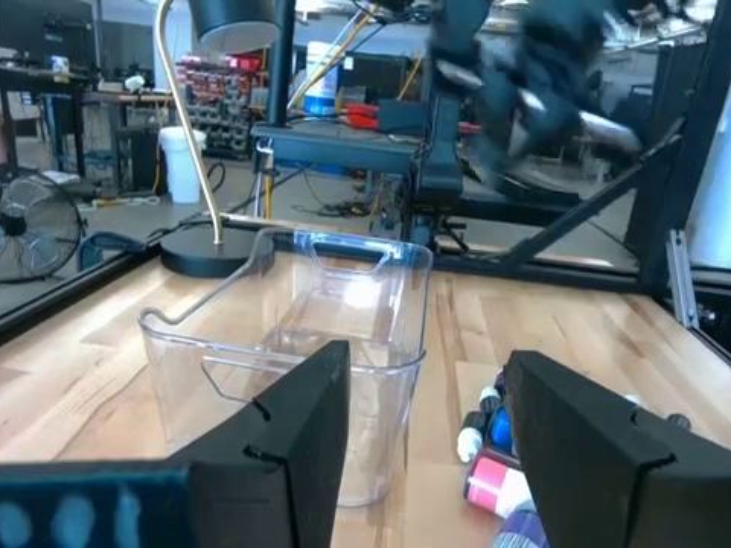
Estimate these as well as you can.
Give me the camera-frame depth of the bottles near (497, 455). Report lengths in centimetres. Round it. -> Roughly 30 cm from the viewpoint.
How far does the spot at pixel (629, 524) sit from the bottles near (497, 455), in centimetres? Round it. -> It comes to 25 cm.
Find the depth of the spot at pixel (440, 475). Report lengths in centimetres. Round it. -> Somewhere near 33 cm.
